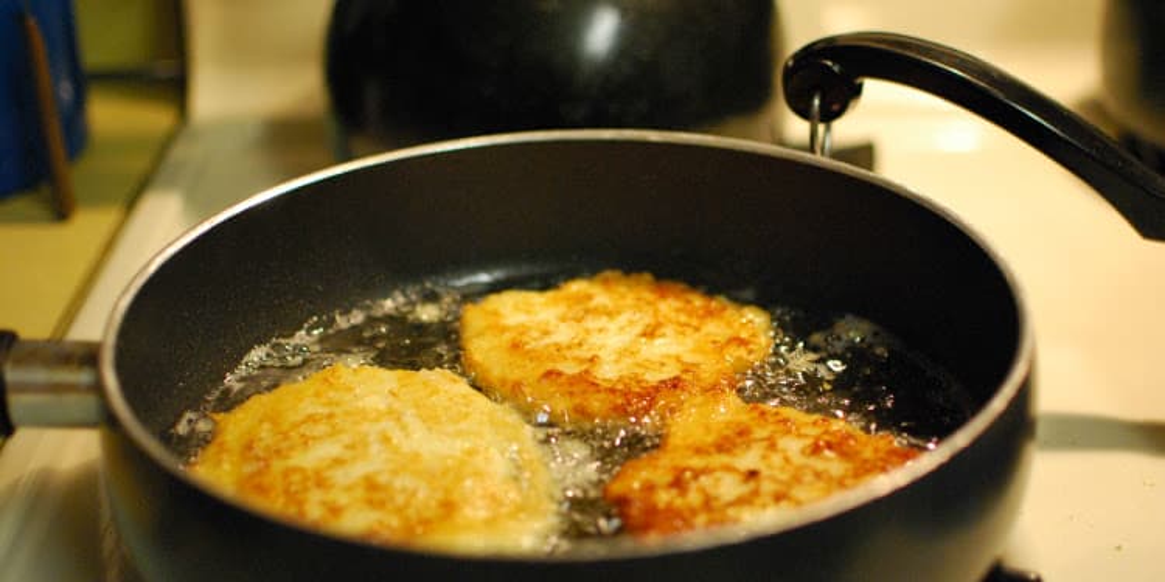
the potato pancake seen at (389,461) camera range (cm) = 58.4
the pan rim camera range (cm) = 46.1
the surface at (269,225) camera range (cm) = 67.9
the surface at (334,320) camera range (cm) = 70.8
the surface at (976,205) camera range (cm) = 87.5
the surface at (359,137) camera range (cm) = 79.8
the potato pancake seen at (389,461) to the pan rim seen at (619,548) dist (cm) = 14.2
